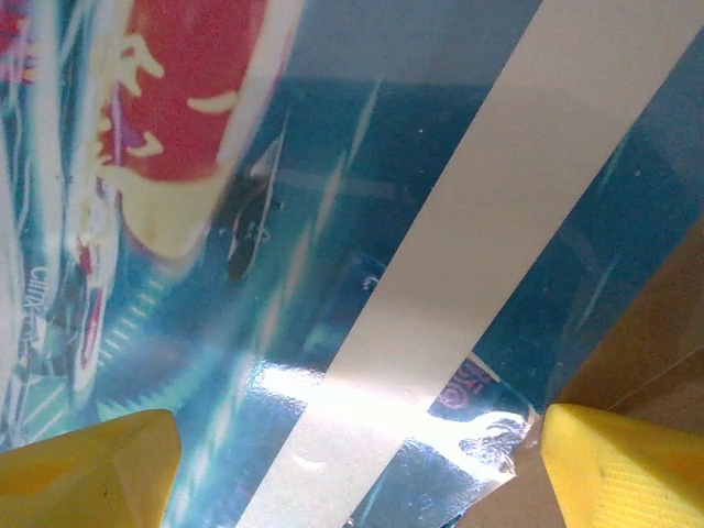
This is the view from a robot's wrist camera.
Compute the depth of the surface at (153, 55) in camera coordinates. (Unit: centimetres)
9.8
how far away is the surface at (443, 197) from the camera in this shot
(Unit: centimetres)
8.8
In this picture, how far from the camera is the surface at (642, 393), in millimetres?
87
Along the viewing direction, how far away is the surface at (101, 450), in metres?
0.072
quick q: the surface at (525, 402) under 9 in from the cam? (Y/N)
Y
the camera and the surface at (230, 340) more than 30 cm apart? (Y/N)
N
